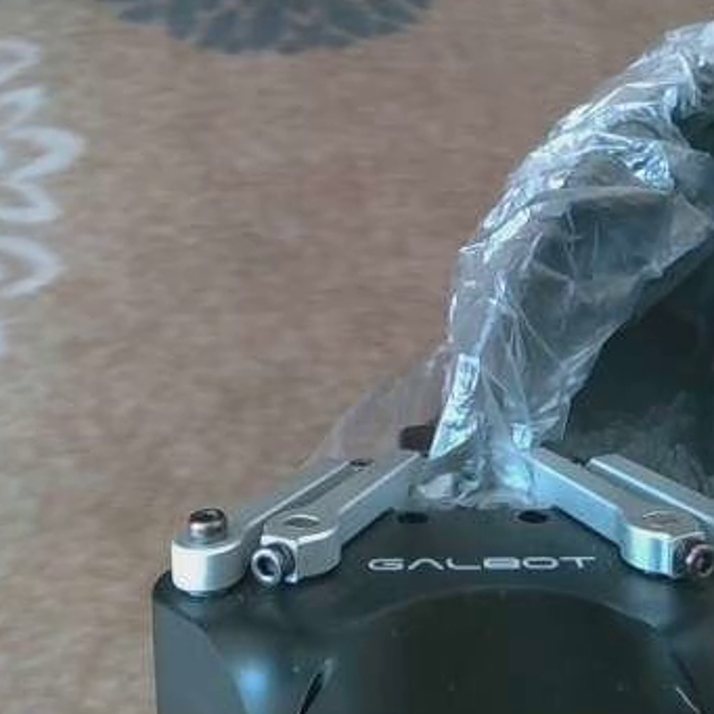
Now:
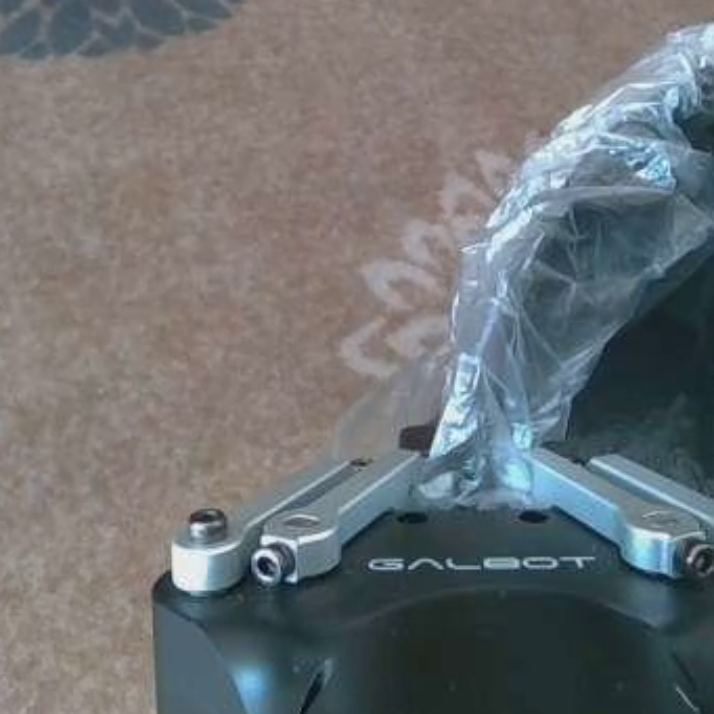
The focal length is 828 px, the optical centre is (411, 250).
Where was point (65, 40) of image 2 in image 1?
[262, 37]
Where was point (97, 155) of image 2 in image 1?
[295, 147]
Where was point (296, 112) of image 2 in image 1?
[483, 116]
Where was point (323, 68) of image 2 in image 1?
[508, 75]
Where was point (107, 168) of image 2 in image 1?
[305, 160]
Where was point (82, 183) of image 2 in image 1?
[281, 172]
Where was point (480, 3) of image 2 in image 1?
[661, 19]
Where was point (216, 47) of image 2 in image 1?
[405, 50]
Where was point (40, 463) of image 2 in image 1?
[242, 441]
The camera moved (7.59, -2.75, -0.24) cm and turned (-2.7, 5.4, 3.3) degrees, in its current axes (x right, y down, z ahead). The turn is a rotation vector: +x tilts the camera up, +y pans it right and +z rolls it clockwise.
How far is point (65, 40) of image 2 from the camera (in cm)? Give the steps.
In image 1: (262, 37)
Lens distortion: small
With the camera's turn undone = (262, 37) rotated by (2.7, -5.4, -3.3) degrees = (164, 1)
Disparity in x = 164 − 65 = 99 px
Pixels from centre = 164 − 411 = -247 px
Depth = (focal length × move right − pixels from centre × move ahead) / disparity = (828 × 7.59 − (-247) × (-0.24)) / 99 = (6284.52 − 59.28) / 99 = 6225.24 / 99 = 62.9 cm
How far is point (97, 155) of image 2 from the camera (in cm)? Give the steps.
In image 1: (295, 147)
Lens distortion: small
With the camera's turn undone = (295, 147) rotated by (2.7, -5.4, -3.3) degrees = (206, 114)
Disparity in x = 206 − 97 = 109 px
Pixels from centre = 206 − 411 = -205 px
Depth = (focal length × move right − pixels from centre × move ahead) / disparity = (828 × 7.59 − (-205) × (-0.24)) / 109 = (6284.52 − 49.2) / 109 = 6235.32 / 109 = 57.2 cm
